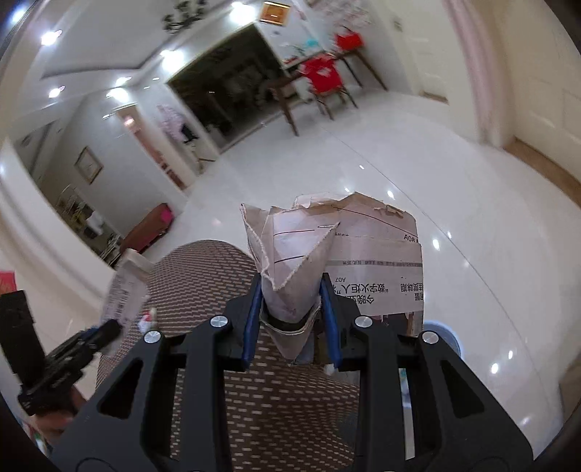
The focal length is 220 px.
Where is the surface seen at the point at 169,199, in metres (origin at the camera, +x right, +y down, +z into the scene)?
(-1.958, -0.438, 3.223)

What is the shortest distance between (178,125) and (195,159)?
2.913ft

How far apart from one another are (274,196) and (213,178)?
1973 millimetres

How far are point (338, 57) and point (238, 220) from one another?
2515mm

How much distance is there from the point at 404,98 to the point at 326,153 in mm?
1327

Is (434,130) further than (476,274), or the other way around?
(434,130)

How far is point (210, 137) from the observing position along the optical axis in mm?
4655

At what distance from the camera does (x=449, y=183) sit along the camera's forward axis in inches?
42.84

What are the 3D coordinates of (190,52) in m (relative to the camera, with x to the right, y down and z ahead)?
(-2.080, -3.578, 3.227)

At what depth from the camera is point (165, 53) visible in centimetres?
301.9

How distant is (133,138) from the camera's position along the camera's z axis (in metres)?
2.813

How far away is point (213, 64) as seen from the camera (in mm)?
3960

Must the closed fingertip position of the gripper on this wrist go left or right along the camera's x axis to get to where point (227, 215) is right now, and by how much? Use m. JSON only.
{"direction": "left", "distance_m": 0.667}

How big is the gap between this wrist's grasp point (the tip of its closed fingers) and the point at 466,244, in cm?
106.7

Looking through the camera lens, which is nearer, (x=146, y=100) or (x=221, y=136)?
(x=146, y=100)

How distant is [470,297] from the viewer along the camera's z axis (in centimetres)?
66.6

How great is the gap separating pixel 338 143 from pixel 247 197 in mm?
1074

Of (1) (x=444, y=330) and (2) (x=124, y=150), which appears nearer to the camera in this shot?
(1) (x=444, y=330)

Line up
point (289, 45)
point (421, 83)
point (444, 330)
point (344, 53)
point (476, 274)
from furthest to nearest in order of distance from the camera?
point (289, 45) > point (344, 53) > point (421, 83) > point (476, 274) > point (444, 330)

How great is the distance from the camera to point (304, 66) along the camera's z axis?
2.212m

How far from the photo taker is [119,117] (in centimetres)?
262.5

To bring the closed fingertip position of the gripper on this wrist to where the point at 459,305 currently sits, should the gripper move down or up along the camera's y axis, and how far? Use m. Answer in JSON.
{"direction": "down", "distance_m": 0.281}

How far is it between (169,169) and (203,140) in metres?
0.986

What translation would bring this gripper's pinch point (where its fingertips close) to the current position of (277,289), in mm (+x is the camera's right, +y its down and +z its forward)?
(-8, -8, -31)

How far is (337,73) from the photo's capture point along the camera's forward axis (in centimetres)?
228.7

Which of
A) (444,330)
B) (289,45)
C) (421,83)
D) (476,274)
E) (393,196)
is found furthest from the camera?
(289,45)

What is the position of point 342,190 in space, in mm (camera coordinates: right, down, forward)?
(368, -258, 1573)
